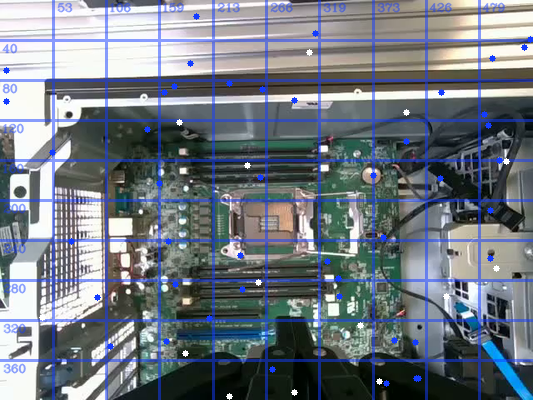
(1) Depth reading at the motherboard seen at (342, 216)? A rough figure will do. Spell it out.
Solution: fourteen inches
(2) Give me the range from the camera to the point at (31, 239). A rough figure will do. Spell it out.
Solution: nine inches
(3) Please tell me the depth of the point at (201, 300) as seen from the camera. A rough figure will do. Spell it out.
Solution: fourteen inches
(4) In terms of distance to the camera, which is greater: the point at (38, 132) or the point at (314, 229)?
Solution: the point at (314, 229)
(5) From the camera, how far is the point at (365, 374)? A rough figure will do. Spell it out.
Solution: four inches
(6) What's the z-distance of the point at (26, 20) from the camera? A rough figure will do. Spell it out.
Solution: fifteen inches
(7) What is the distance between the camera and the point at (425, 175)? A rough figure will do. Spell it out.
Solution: fifteen inches
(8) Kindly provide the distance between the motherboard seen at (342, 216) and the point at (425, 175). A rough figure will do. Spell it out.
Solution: four inches
